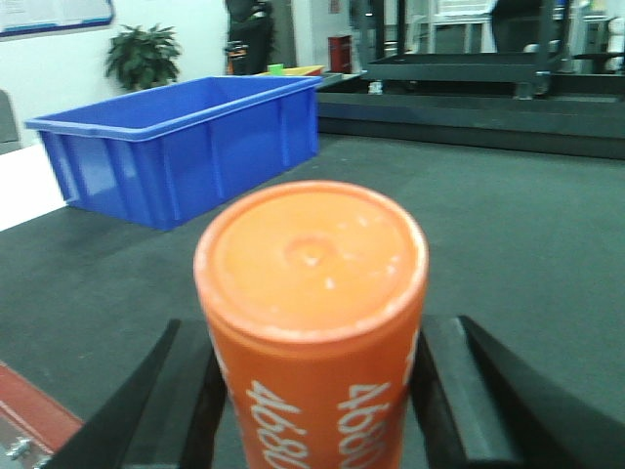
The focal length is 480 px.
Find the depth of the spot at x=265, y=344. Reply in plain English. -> 8.2 centimetres from the camera.
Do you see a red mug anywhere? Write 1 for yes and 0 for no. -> 0
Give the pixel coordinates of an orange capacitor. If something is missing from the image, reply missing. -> x=310, y=322
